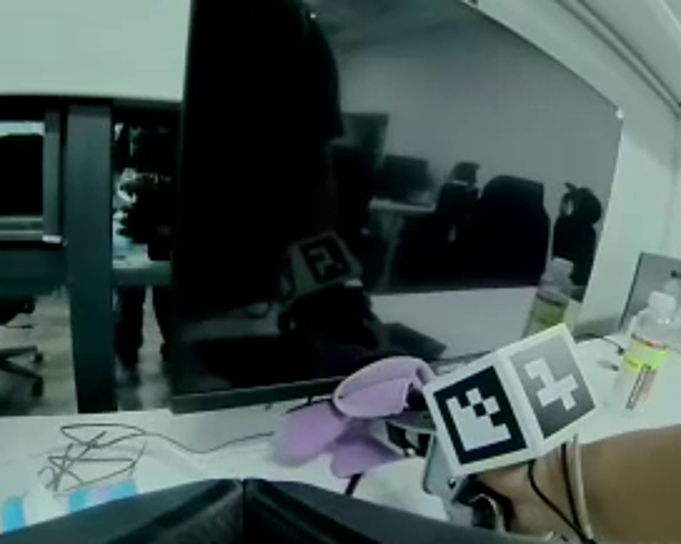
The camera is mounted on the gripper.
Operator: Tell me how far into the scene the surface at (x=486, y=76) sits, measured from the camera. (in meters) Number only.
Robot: 0.358
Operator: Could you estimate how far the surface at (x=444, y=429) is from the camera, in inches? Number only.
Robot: 9.8
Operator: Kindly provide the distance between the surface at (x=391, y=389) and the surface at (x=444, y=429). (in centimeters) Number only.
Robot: 11.6
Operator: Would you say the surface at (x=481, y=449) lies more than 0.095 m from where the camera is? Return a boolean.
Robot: true
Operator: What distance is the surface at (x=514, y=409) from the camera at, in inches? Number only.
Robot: 8.4
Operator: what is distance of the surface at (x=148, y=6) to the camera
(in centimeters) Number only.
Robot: 52.1
